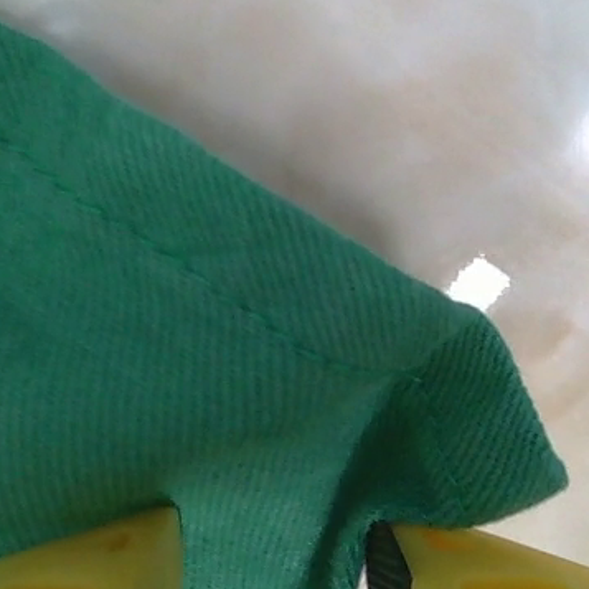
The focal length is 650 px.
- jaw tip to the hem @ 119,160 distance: 0.057 m
